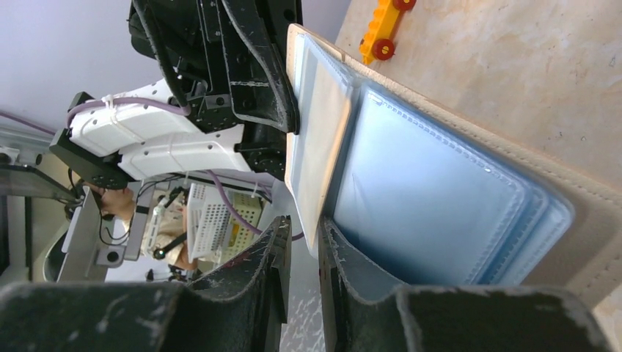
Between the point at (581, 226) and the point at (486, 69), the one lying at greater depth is the point at (486, 69).
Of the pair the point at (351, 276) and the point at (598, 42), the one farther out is the point at (598, 42).
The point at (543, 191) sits 67 mm from the camera.
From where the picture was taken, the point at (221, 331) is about 42 mm away.
